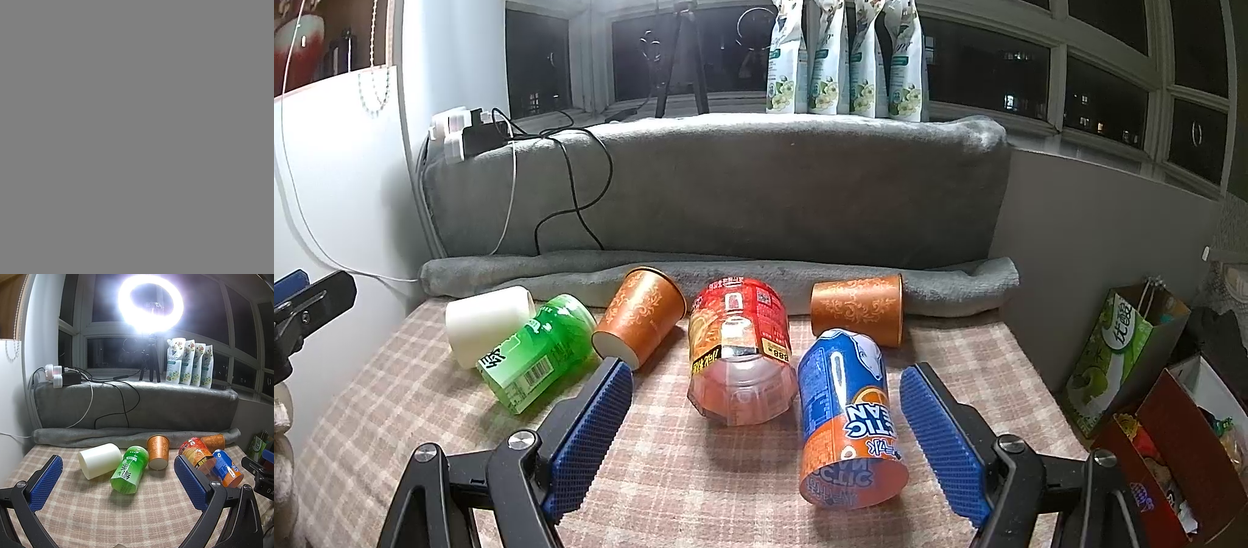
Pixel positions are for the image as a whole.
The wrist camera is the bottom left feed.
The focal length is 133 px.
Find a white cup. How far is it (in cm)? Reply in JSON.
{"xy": [100, 460], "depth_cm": 28.2}
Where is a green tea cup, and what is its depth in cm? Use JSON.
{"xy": [129, 469], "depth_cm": 25.8}
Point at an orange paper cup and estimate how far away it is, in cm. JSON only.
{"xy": [157, 451], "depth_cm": 31.7}
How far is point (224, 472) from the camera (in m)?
0.229
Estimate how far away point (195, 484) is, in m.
0.067
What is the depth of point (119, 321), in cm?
88.0
